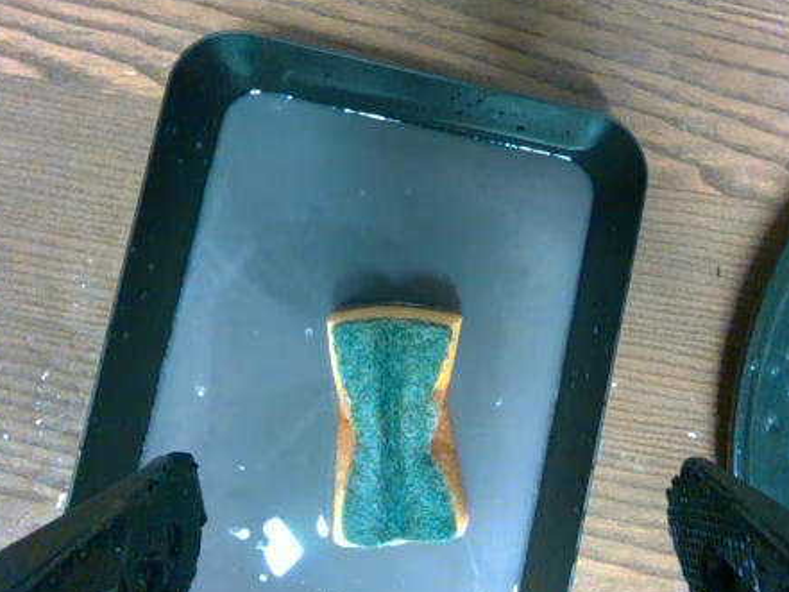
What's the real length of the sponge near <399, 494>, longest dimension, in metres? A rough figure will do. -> 0.09 metres.
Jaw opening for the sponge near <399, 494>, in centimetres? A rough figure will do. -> 4 centimetres.
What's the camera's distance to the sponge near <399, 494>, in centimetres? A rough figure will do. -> 23 centimetres.
